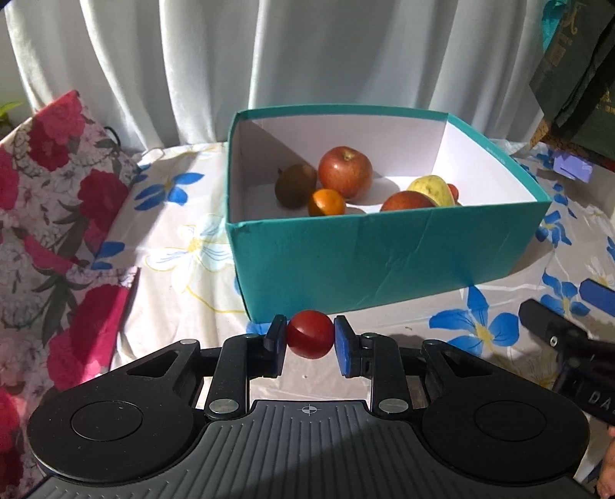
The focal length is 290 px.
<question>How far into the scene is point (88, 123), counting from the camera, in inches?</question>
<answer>11.5 in.</answer>
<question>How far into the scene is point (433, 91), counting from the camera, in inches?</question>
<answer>17.8 in.</answer>
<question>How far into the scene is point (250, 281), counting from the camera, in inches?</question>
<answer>7.5 in.</answer>
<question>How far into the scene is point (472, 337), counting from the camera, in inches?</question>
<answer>8.8 in.</answer>
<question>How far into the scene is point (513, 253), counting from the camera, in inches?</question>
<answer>9.4 in.</answer>
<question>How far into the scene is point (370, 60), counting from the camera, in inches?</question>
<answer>15.9 in.</answer>
